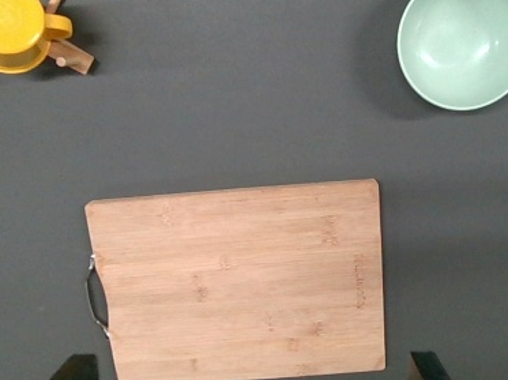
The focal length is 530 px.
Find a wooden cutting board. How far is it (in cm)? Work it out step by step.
Pixel: (247, 283)
Opposite edges: (106, 295), (381, 274)
Apparent span = sqrt((381 - 106)^2 + (295 - 274)^2) = 276 px
Actual span ≈ 32.2 cm
Depth = focal length * actual span / apparent span = 530 * 32.2 / 276 = 61.8 cm
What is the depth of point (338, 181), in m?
0.59
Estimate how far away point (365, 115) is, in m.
0.58
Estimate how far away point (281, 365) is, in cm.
64.0
